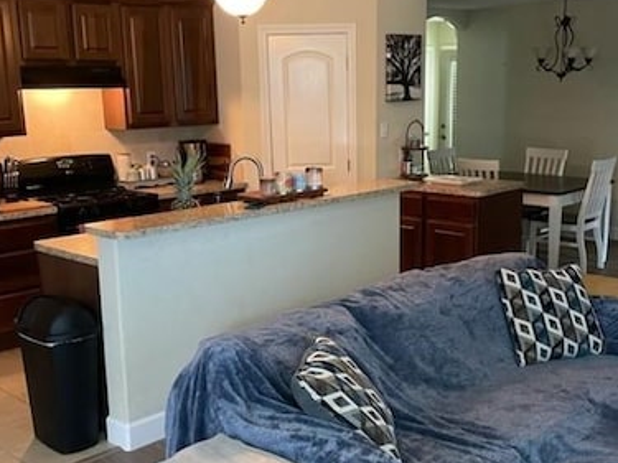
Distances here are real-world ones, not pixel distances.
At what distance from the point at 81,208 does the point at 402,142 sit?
2629 mm

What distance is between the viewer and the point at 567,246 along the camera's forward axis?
780 cm

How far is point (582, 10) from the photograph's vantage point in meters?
8.17

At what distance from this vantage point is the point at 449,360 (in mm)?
3141

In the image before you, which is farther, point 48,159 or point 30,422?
point 48,159

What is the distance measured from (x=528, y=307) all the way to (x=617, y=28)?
18.1 ft

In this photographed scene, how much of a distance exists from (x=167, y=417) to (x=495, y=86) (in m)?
7.36

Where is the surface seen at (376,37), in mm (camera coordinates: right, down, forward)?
(525, -1500, 6033)

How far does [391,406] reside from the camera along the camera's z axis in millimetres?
2803

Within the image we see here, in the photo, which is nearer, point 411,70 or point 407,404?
point 407,404

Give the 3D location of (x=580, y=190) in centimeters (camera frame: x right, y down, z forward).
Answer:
(232, -35, 655)

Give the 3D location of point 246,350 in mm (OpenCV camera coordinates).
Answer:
(-208, 396, 2559)

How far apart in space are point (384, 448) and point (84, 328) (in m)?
1.76

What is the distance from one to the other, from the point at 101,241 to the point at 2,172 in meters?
2.30

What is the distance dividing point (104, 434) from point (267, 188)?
4.83 ft

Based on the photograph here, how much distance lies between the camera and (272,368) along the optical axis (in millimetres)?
2548

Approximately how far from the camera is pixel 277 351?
2628mm

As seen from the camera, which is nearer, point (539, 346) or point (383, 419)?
point (383, 419)

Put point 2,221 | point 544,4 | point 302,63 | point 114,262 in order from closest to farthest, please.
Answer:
1. point 114,262
2. point 2,221
3. point 302,63
4. point 544,4

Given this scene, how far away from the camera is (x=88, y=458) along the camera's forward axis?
3.53m

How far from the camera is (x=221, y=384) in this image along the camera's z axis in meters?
2.47

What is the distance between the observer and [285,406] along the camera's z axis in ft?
7.86

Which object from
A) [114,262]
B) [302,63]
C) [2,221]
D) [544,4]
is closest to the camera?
[114,262]
